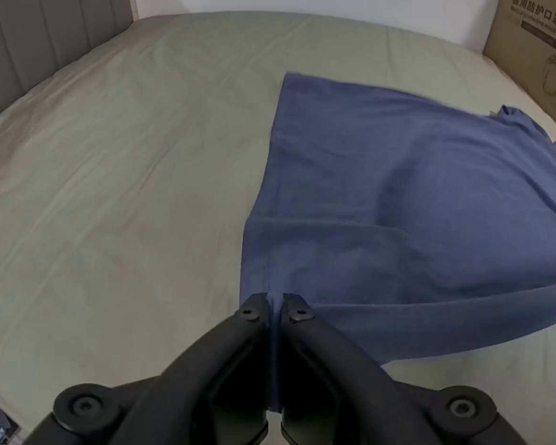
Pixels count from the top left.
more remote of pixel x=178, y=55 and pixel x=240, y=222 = Pixel x=178, y=55
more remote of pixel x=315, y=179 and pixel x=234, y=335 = Pixel x=315, y=179
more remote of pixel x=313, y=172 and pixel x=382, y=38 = Pixel x=382, y=38
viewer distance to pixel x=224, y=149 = 31.3 centimeters
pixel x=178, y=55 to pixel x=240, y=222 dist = 48.0 centimeters
